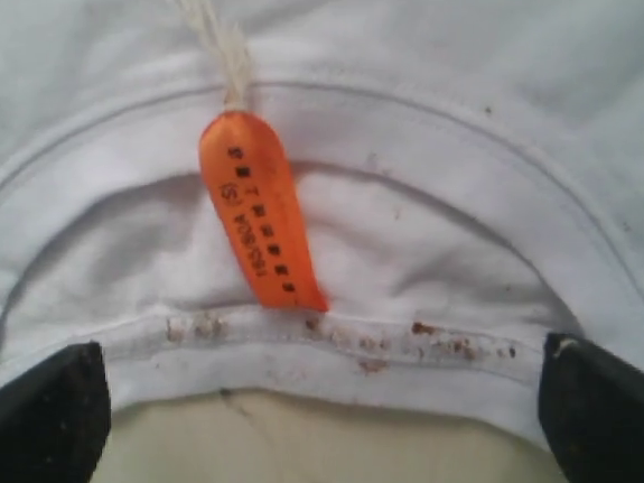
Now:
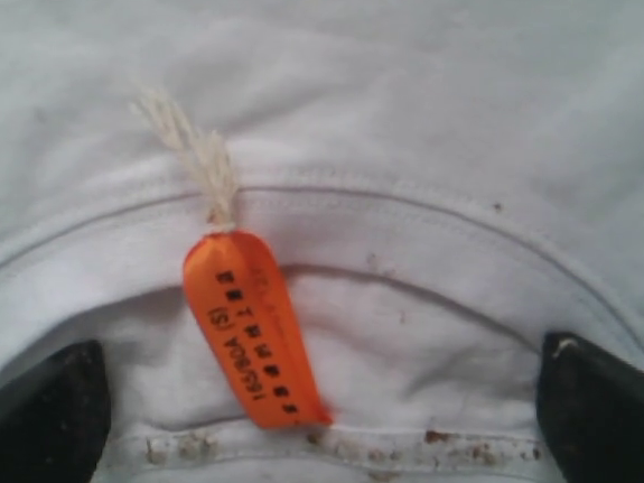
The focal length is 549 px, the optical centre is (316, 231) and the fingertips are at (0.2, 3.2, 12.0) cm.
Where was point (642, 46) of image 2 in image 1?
out of view
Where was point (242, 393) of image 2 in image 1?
[248, 271]
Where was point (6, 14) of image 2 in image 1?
out of view
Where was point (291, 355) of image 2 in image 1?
[293, 240]
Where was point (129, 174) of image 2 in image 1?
[162, 66]
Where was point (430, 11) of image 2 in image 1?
out of view
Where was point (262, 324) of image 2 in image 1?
[267, 205]
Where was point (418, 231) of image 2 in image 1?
[415, 132]
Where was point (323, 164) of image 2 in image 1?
[332, 62]
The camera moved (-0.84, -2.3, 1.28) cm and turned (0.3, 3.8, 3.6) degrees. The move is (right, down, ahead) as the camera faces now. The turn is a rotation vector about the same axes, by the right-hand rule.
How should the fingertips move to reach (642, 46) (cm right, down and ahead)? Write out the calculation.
Same point in image 1: out of view, so can't triangulate
Depth ≈ 10.4 cm
Right of the camera = (x - centre x) · depth / focal length = (642 - 316) · 10.4 / 549 = 6.2 cm
Down from the camera = (y - centre y) · depth / focal length = (46 - 231) · 10.4 / 549 = -3.5 cm
From the fingertips = (right, down, depth) - fingertips = (6.2, -3.5, 10.4) - (0.2, 3.2, 12.0) = (6.0, -6.7, -1.6) cm
Would closing now pinch that exact spot? no
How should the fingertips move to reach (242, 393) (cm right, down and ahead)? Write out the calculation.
Same point in image 1: (248, 271)
Lens distortion: small
Corrected for the turn = (248, 271) rotated by (-0.3, -3.8, -3.6) degrees = (213, 280)
Shift in y = 280 - 393 = -113 px
Pixels from centre = 280 - 231 = 49 px
Depth = (focal length · move down - pixels from centre · move ahead) / shift = (549 · (-2.3) - 49 · 1.28) / (-113) = (-1262.7 - 62.72) / (-113) = -1325.42 / (-113) = 11.7 cm
Right of the camera = (x - centre x) · depth / focal length = (242 - 316) · 11.7 / 549 = -1.6 cm
Down from the camera = (y - centre y) · depth / focal length = (393 - 231) · 11.7 / 549 = 3.5 cm
From the fingertips = (right, down, depth) - fingertips = (-1.6, 3.5, 11.7) - (0.2, 3.2, 12.0) = (-1.8, 0.3, -0.3) cm
Would closing now pinch that exact spot? yes
